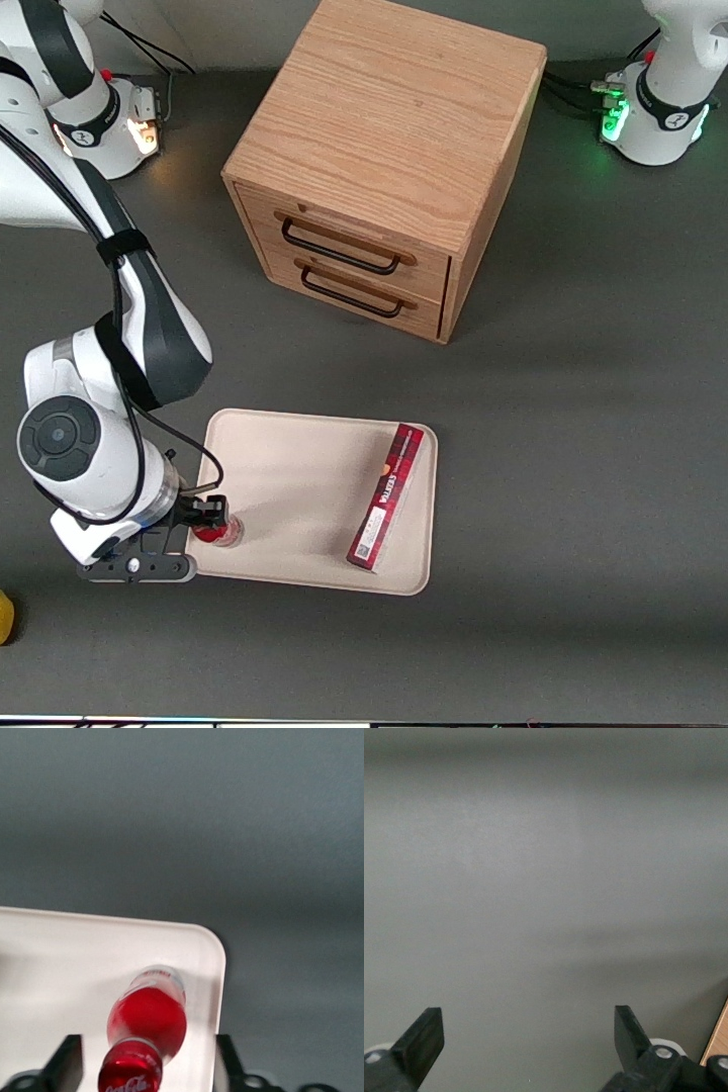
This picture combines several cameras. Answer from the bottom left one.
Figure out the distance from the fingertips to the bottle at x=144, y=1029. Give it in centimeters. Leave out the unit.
2
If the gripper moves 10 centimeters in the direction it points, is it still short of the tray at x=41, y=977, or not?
yep
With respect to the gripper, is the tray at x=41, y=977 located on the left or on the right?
left
